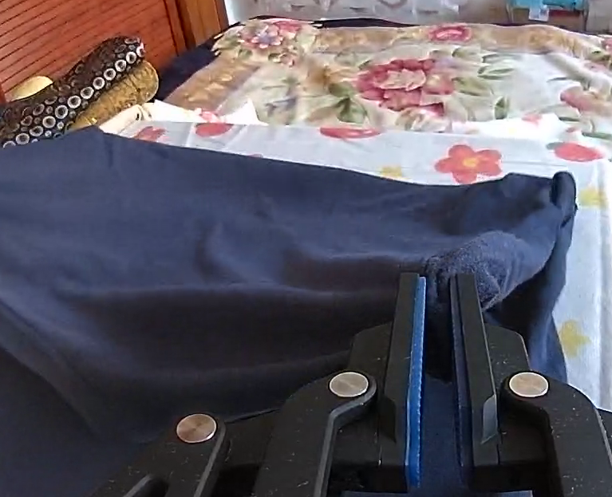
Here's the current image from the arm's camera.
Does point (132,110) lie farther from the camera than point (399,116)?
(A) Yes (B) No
B
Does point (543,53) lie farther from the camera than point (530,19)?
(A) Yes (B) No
B
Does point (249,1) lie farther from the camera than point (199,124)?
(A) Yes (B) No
A
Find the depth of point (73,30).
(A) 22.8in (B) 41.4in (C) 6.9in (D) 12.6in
B
